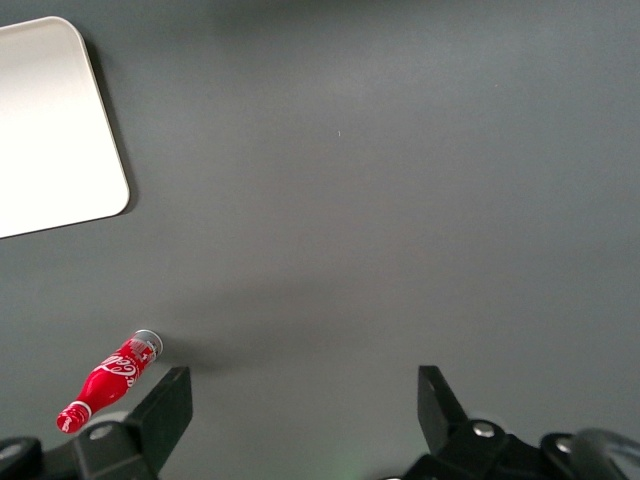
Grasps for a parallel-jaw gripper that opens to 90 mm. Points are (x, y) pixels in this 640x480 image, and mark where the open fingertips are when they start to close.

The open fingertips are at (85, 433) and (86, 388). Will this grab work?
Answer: Yes

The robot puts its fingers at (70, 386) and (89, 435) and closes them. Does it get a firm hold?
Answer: Yes

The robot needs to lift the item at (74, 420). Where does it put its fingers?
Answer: [[80, 387], [90, 434]]

